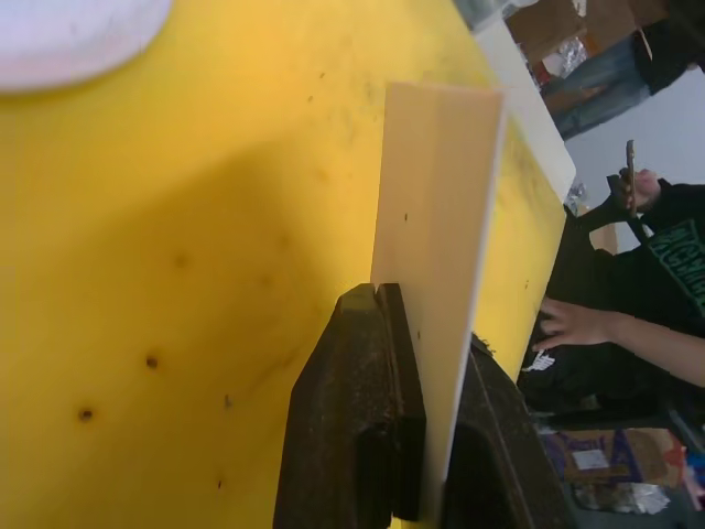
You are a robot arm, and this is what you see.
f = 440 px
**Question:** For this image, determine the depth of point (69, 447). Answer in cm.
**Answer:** 7.4

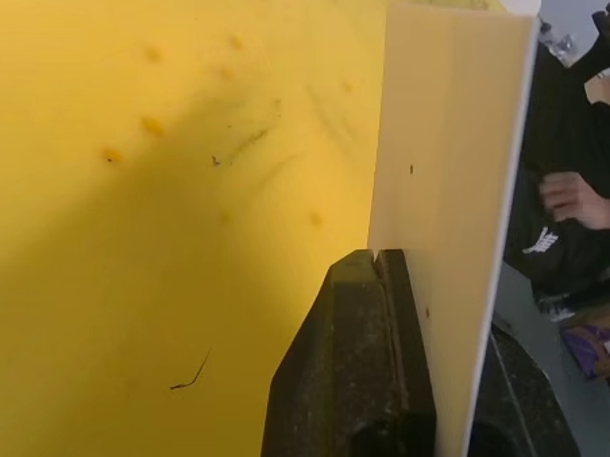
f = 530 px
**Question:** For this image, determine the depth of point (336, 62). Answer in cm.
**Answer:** 20.5

